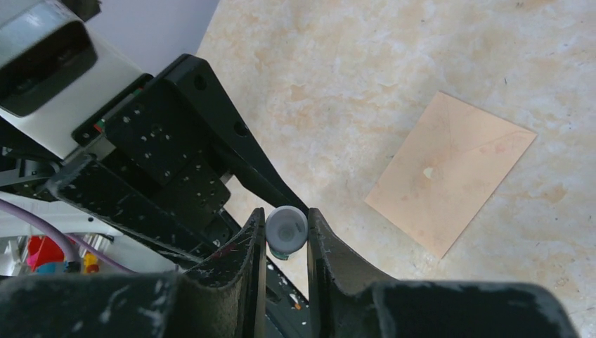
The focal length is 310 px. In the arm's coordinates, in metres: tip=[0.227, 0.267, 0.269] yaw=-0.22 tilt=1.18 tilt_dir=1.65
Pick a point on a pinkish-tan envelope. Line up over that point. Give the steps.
Pinkish-tan envelope: pixel (462, 149)
Going straight down, the gripper lands at: (419, 228)
Error right in the image ≈ 0.054 m
Error up in the image ≈ 0.086 m
Image right, in the arm's axes = (cos(yaw), sin(yaw)) = (cos(-0.22), sin(-0.22)) = (0.976, -0.218)
Image up, in the arm's axes = (-sin(yaw), cos(yaw)) = (0.218, 0.976)
Move = error right * image right + error up * image up = 0.054 * (0.976, -0.218) + 0.086 * (0.218, 0.976) = (0.071, 0.072) m
Goal = tip + move = (0.227, 0.267) + (0.071, 0.072) = (0.298, 0.339) m
Length of the move = sqrt(0.071^2 + 0.072^2) = 0.101 m
Already lined up (within 0.02 m)? 0.101 >= 0.02, so no
